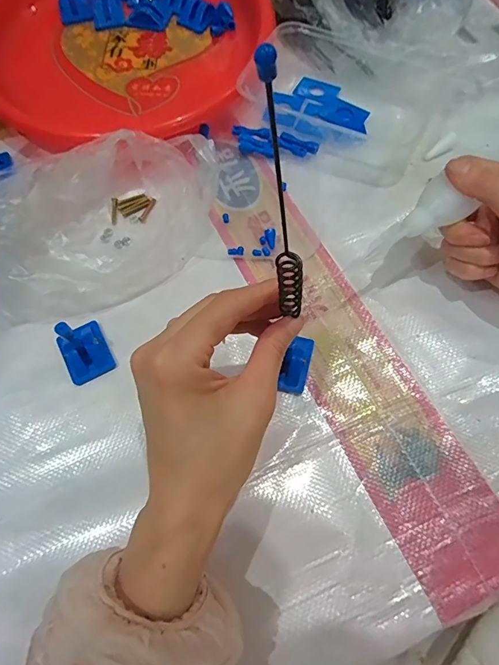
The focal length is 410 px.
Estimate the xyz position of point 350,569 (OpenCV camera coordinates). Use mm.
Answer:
(65, 152, 259)

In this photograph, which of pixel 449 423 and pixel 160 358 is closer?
pixel 160 358

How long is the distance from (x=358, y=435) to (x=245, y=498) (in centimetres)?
9.1

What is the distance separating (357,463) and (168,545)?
0.478 feet

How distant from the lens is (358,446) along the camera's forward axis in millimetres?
290

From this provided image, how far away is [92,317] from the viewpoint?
336mm

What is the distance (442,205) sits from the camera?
0.951ft

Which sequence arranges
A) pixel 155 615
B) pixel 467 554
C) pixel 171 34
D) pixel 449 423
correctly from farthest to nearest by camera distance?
pixel 171 34
pixel 449 423
pixel 467 554
pixel 155 615

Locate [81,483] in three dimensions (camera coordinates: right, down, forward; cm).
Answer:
(-11.8, 10.6, 28.3)

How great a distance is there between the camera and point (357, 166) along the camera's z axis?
0.387 m

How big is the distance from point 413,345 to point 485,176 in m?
0.123

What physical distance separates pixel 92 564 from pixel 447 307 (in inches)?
12.09

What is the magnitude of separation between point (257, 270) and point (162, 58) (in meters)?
0.278

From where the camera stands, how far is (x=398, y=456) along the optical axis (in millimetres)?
285

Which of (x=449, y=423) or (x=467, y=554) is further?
(x=449, y=423)

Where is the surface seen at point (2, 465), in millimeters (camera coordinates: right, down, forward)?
(-176, 95, 287)

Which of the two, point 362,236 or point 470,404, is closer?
point 470,404

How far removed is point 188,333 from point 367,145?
0.297m

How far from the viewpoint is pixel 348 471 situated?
0.932 feet

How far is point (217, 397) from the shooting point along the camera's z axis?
20.4 centimetres

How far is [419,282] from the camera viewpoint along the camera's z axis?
344 millimetres

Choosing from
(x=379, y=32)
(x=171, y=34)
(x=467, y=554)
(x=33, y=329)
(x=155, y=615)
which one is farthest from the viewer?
(x=171, y=34)

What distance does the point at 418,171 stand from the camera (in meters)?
0.382
